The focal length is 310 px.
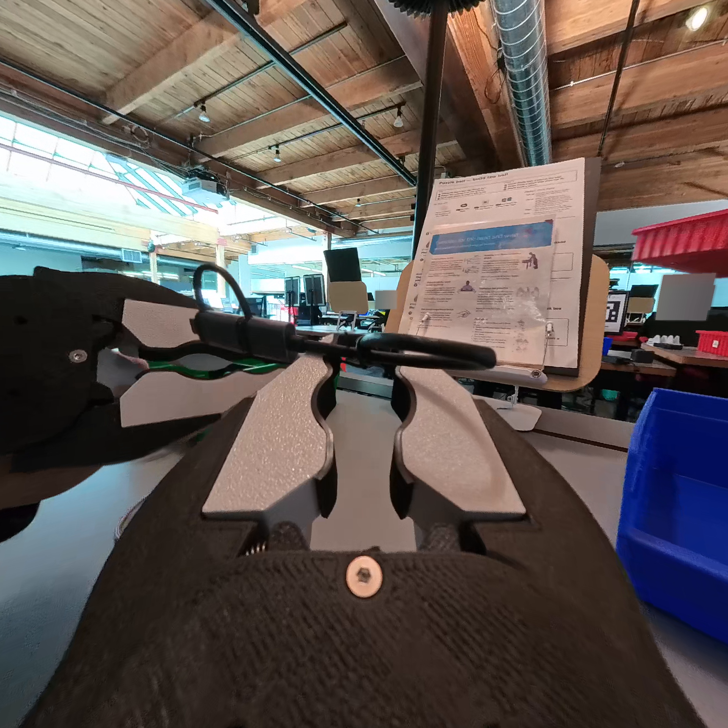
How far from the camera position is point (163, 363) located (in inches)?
12.48

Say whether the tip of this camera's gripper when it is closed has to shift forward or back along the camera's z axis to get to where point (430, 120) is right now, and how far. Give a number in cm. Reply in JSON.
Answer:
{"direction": "forward", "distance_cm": 74.8}

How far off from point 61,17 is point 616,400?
18.139 feet

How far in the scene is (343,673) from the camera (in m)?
0.040

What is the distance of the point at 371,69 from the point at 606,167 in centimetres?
404.4

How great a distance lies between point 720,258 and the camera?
608mm

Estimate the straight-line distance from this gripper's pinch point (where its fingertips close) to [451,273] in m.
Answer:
0.478

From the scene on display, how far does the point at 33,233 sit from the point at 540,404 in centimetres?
725.3

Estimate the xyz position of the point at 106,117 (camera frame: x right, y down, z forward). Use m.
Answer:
(-3.373, -3.224, 3.999)

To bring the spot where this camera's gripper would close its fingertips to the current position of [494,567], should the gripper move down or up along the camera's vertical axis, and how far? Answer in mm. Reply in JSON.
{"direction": "down", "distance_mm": 48}

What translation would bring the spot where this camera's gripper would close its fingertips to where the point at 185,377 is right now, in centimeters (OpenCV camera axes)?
(-8.9, 2.1, 0.0)

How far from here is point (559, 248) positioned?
0.507m

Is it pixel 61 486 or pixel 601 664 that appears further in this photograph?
pixel 61 486

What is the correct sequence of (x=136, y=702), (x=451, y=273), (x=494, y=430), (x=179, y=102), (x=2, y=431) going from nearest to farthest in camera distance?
(x=136, y=702) → (x=494, y=430) → (x=2, y=431) → (x=451, y=273) → (x=179, y=102)

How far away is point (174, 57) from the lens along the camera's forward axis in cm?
304.6

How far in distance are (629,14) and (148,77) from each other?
437.0cm

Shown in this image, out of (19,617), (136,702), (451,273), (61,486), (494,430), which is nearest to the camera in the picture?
(136,702)

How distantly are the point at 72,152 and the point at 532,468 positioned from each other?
6618 millimetres

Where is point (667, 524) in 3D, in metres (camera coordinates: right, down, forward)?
(0.280, 0.148, 0.282)

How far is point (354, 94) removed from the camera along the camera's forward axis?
3.416 m

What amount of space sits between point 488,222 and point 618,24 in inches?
128.30

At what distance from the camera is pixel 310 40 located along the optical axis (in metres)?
2.942

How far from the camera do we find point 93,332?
13.8 centimetres

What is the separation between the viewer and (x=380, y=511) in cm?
28.3

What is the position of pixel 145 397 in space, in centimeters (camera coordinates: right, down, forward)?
(-10.1, 1.6, 14.1)

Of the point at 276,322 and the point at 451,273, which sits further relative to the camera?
the point at 451,273
